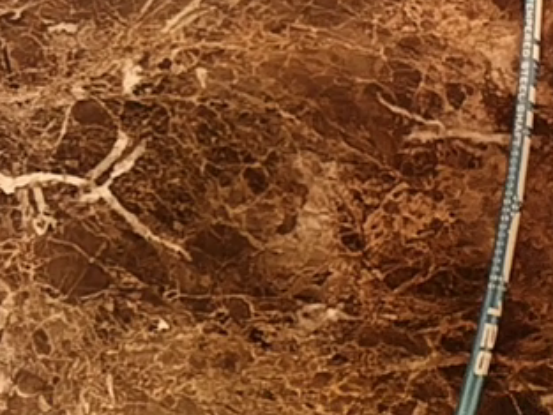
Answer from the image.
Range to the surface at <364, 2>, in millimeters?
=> about 223 mm
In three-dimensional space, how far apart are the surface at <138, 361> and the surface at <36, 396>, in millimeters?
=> about 47 mm
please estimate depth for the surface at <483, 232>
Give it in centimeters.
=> about 19.7 cm
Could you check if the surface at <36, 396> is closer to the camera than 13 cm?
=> no
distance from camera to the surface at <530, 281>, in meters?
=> about 0.190 m
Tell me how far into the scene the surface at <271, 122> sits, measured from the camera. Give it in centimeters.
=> about 22.1 cm
